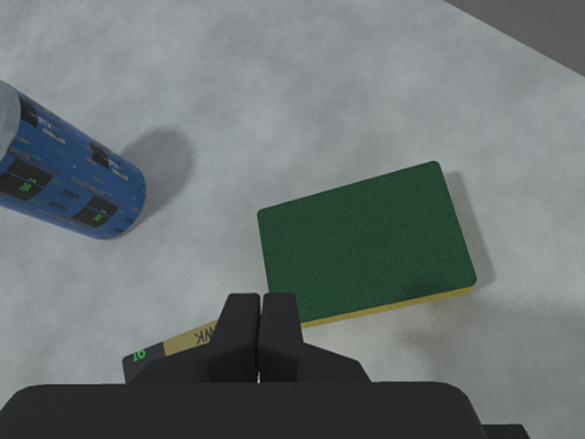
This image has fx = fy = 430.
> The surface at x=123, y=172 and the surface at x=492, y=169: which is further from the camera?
The surface at x=123, y=172, it's more distant.
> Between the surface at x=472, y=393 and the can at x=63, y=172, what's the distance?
Approximately 26.6cm.
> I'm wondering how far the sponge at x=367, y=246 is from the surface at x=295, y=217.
4.6cm
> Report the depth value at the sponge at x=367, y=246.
23.9cm from the camera.
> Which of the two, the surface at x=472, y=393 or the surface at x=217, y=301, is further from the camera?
The surface at x=217, y=301 is farther.
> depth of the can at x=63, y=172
The can at x=63, y=172 sits about 26.0cm away.
